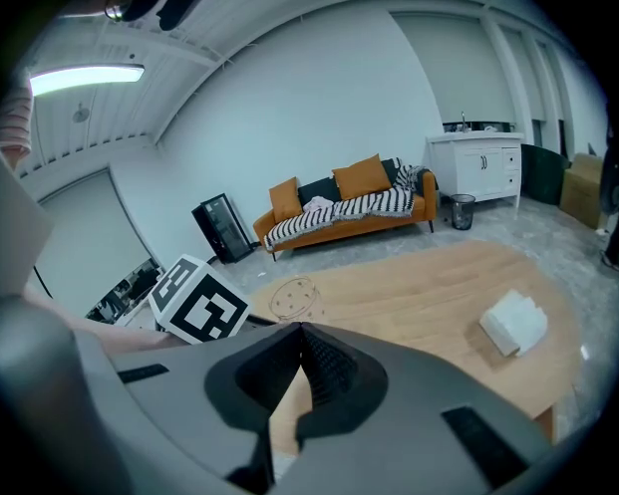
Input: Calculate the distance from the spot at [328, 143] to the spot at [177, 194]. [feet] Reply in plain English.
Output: From the spot at [328, 143] to the spot at [177, 194] it is 8.9 feet.
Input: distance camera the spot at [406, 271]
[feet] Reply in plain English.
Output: From the lens, the spot at [406, 271] is about 1.3 feet away.
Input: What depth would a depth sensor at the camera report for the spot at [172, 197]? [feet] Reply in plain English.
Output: The depth of the spot at [172, 197] is 6.7 feet.
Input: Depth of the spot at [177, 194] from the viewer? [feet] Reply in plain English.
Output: In camera coordinates, the spot at [177, 194] has a depth of 7.0 feet.
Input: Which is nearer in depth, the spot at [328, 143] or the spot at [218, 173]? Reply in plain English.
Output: Checking the spot at [328, 143] against the spot at [218, 173], the one with less depth is the spot at [328, 143].
